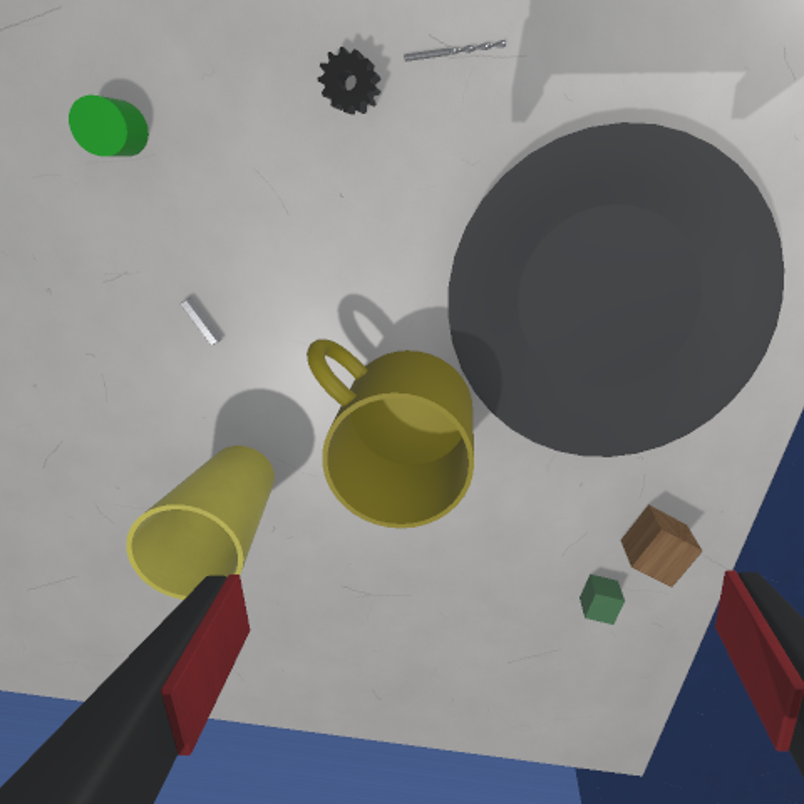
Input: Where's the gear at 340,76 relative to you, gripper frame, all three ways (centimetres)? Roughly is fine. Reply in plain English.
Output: Looks like 8 centimeters to the left, 13 centimeters up and 27 centimeters forward.
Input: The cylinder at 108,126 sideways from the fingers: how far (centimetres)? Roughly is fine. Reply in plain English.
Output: 20 centimeters to the left or so.
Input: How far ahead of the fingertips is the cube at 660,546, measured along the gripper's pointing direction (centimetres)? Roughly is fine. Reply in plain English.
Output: 25 centimeters or so.
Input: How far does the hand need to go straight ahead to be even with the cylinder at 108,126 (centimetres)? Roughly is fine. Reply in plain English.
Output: The cylinder at 108,126: 26 centimeters.
